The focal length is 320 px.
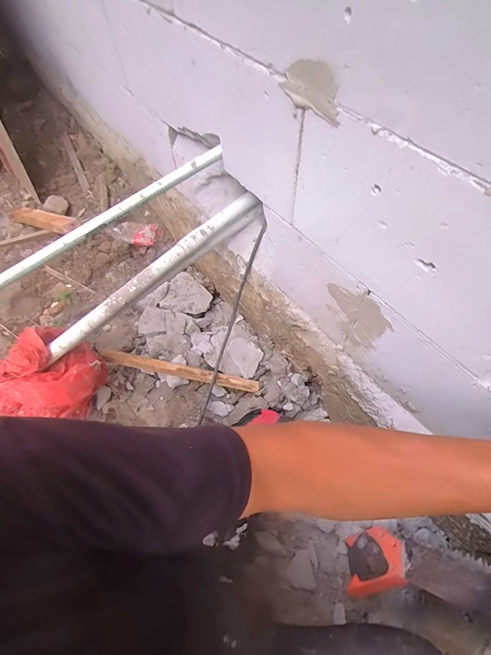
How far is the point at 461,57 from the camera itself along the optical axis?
0.781 feet

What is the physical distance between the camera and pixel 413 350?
458 millimetres

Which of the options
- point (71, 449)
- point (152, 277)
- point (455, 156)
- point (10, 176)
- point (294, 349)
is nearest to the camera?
point (71, 449)

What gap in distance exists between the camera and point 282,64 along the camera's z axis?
0.37 meters

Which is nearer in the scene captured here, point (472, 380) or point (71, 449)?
point (71, 449)

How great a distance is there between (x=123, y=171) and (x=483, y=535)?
4.977 ft

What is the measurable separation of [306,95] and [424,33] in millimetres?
142

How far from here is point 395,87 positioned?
0.938ft

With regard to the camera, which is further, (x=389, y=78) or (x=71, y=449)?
(x=389, y=78)

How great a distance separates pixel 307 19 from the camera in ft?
1.07

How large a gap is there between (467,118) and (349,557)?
2.496ft

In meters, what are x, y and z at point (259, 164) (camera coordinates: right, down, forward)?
(0.028, -0.324, 0.634)

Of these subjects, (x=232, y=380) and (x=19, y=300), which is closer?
(x=232, y=380)

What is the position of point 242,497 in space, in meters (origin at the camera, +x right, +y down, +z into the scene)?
(-0.003, 0.139, 0.261)

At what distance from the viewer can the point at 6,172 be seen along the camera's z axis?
1468 mm

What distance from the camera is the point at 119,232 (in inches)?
45.56

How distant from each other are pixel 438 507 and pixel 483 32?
350 millimetres

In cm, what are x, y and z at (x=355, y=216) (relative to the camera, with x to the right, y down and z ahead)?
(14.0, -14.1, 40.7)

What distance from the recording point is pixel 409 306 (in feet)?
1.37

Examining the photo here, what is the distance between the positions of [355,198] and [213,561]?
0.57 meters

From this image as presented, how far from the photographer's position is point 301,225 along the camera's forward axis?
1.676ft

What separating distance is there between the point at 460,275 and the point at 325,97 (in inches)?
9.47

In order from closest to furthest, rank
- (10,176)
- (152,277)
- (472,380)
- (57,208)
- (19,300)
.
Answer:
(472,380), (152,277), (19,300), (57,208), (10,176)
